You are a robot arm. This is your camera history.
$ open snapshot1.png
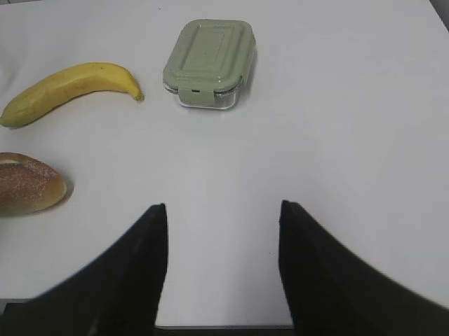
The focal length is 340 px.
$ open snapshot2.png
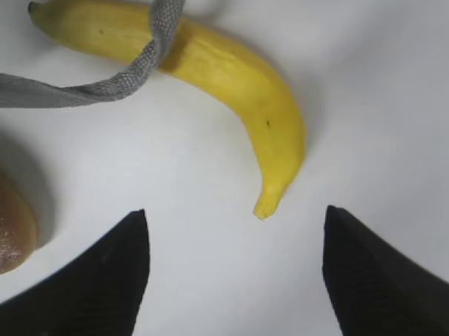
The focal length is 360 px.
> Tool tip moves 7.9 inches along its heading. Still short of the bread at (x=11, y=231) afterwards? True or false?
False.
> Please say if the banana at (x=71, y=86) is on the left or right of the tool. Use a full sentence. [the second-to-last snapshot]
Relative to my fingers, the banana at (x=71, y=86) is on my left.
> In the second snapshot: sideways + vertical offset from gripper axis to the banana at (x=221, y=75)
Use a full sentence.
You point straight at the banana at (x=221, y=75) after moving 0.2 inches left and 1.1 inches up.
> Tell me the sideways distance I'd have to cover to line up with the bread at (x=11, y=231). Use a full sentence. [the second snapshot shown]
Lining my fingers up with the bread at (x=11, y=231) takes a sideways move of 5.4 inches left.
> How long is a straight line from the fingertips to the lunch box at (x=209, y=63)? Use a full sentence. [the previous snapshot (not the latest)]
The gap from the gripper tips to the lunch box at (x=209, y=63) is around 13.7 inches.
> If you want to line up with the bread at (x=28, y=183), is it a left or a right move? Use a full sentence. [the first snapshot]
With respect to the fingers, the bread at (x=28, y=183) is located on the left.
